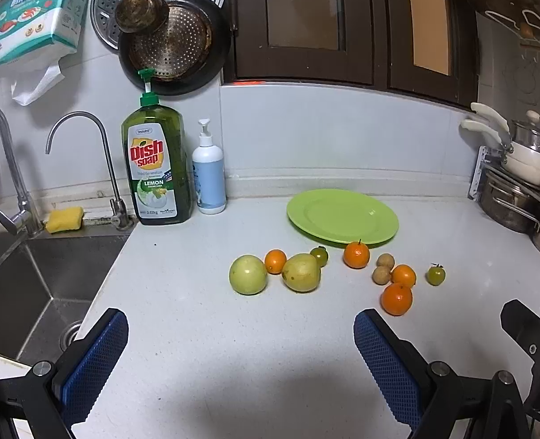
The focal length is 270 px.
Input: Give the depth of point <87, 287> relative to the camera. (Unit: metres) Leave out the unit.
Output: 0.553
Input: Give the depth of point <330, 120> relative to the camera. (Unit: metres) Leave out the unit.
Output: 0.569
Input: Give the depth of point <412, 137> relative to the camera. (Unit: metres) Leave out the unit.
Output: 0.602
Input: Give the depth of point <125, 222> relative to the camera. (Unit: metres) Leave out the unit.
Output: 0.517
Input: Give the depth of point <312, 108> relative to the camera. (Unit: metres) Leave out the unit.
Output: 0.552
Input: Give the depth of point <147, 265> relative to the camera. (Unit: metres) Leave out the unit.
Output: 0.391
